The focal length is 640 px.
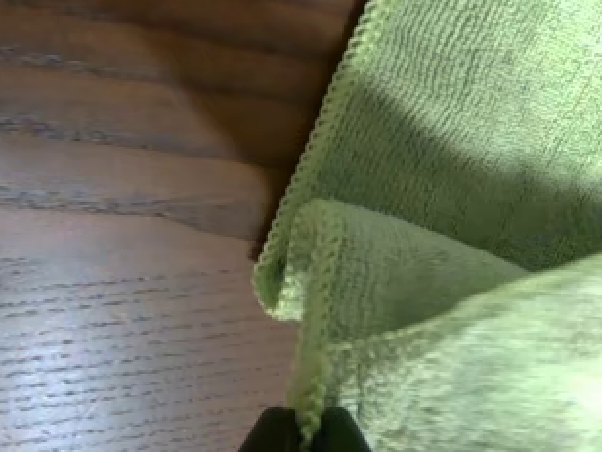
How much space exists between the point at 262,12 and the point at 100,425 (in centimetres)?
10.4

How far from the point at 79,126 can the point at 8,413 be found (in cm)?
6.9

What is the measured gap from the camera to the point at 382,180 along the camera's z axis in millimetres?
152

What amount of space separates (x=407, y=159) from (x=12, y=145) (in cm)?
8.6

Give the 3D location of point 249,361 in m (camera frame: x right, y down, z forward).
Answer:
(-0.013, 0.035, 0.164)

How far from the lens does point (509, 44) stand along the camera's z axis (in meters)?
0.148

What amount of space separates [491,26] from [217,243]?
79 mm

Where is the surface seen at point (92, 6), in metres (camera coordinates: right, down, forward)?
(-0.037, -0.038, 0.110)

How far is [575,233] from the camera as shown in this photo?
0.186 m

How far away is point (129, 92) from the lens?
120 millimetres

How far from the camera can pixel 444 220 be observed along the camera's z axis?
164mm

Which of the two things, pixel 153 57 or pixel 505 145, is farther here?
pixel 505 145

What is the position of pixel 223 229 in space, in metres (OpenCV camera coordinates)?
(-0.017, 0.001, 0.143)

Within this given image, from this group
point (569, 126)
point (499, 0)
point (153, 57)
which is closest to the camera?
point (153, 57)

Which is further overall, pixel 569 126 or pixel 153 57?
pixel 569 126

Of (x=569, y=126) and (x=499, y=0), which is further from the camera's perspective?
(x=569, y=126)

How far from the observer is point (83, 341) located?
5.57 inches

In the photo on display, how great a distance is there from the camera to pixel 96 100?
0.387 ft

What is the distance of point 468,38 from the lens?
14.2 cm

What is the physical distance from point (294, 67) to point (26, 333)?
8.0cm

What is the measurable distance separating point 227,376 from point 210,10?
0.298ft

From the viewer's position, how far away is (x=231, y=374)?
0.164 m

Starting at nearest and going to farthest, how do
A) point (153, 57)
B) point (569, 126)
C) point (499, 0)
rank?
point (153, 57), point (499, 0), point (569, 126)
